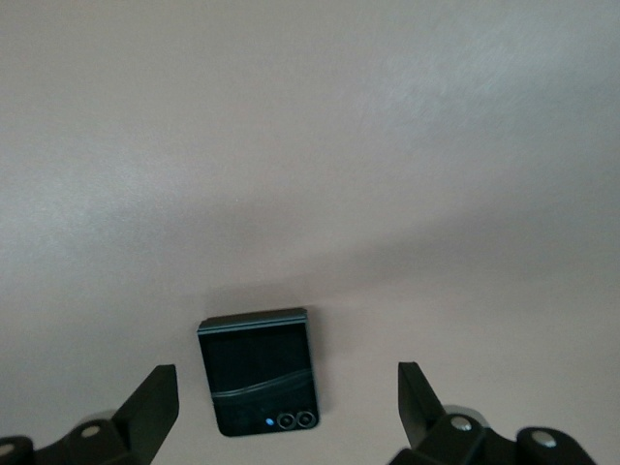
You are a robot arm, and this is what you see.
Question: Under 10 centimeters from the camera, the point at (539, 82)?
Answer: no

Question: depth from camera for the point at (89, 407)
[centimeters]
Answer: 26.3 centimeters

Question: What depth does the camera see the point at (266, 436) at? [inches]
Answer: 10.5 inches

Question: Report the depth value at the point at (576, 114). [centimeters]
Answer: 22.4 centimeters

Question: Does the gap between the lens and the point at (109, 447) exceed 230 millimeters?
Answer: no

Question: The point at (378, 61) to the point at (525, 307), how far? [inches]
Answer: 7.3 inches

